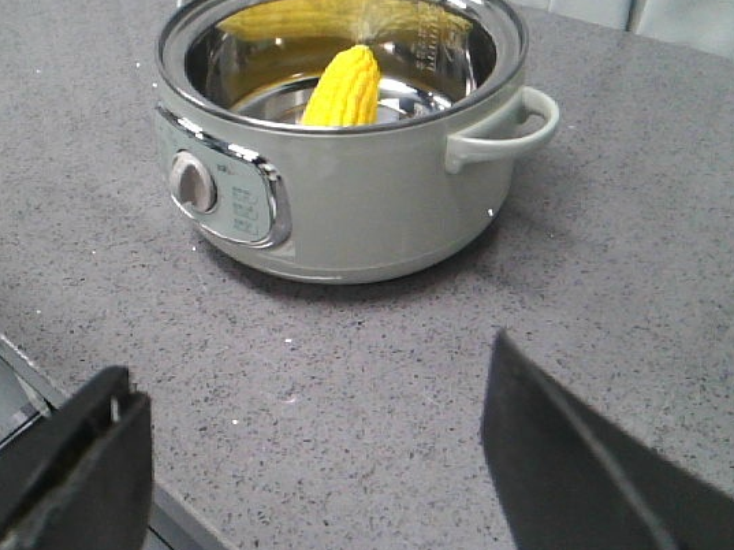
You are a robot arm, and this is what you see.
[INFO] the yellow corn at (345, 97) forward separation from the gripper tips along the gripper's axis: 36.4 centimeters
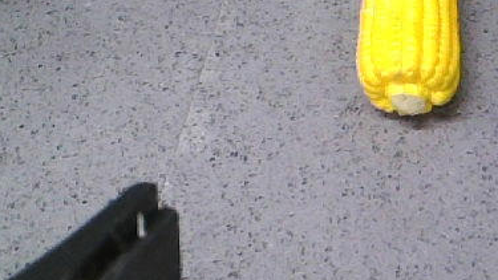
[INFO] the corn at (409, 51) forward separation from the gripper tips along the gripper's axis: 18.8 centimeters
